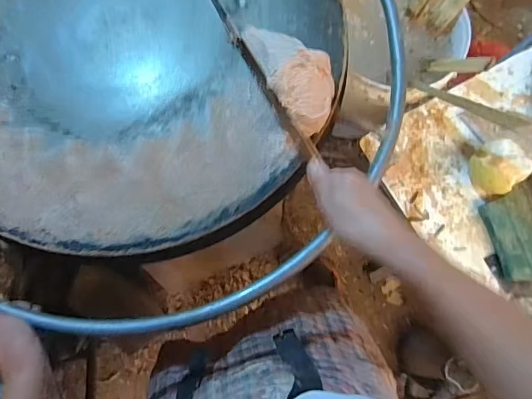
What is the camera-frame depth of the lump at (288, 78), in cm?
52.3
